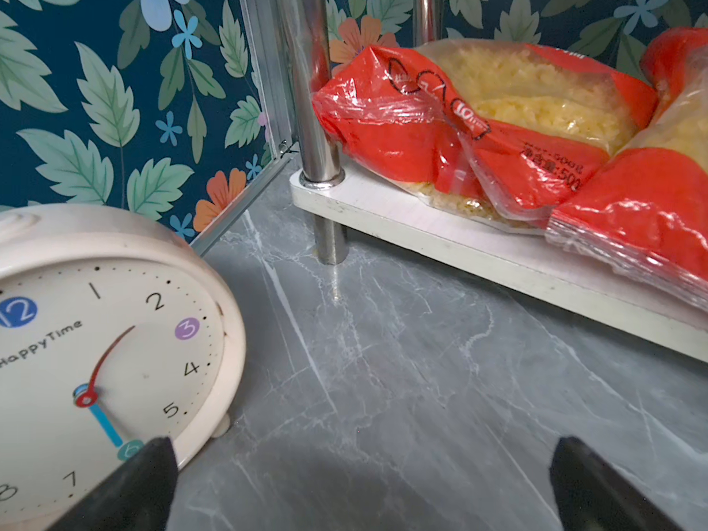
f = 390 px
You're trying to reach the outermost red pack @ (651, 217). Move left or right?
right

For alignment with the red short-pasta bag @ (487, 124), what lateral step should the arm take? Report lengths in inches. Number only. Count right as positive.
2.2

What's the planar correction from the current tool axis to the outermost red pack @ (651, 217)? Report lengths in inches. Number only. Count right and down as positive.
(4.0, -1.4)

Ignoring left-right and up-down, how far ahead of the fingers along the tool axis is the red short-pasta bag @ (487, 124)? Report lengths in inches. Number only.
4.5

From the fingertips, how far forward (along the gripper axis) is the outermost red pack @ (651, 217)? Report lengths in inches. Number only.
2.4

